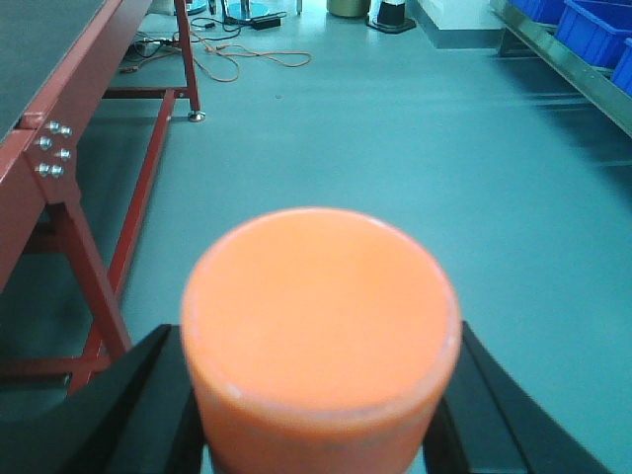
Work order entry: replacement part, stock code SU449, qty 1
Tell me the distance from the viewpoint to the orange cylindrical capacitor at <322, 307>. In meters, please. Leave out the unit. 0.094
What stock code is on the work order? SU449
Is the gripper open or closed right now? It looks closed on the object between its dark fingers.
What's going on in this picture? A gripper holds an orange, round-topped object up close to the camera, with a workshop-like area and a green floor behind it.
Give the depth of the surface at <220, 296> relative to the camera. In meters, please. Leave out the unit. 0.093
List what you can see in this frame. An orange rounded cylindrical object, dark gripper fingers, a red metal frame with bolts, a green floor, cables and blue plastic bins.
